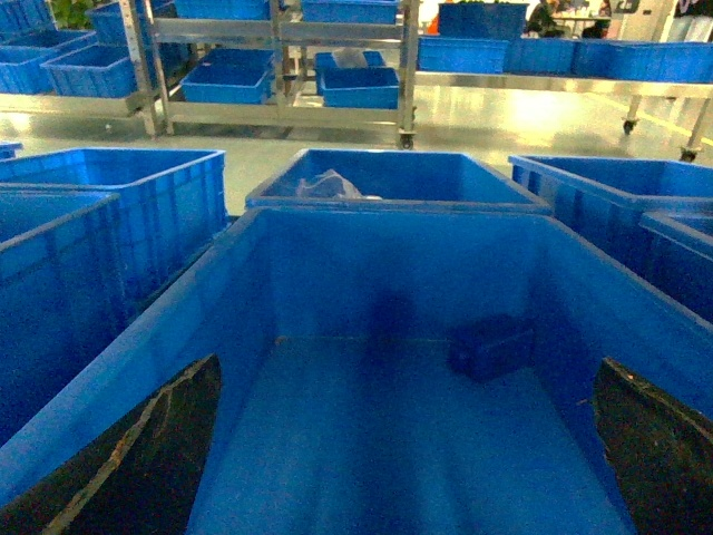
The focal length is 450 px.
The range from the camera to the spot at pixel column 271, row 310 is 0.501 m.
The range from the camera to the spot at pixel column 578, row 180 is 0.627 m.
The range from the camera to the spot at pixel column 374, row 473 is 0.363 m.
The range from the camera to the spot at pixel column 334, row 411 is 0.421 m.
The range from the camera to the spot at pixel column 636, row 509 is 0.089 m.
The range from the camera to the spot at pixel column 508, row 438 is 0.390 m.
